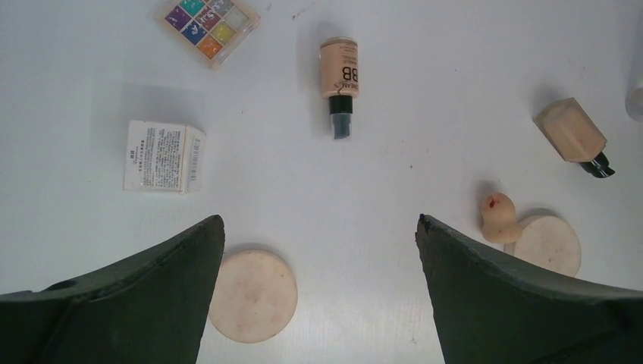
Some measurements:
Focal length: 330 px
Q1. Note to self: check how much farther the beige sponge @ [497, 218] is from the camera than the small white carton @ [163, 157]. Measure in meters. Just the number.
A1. 0.077

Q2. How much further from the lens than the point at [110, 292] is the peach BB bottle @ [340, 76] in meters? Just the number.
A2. 0.232

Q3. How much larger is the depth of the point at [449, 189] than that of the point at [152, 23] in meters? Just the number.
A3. 0.049

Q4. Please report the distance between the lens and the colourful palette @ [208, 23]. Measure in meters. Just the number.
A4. 0.313

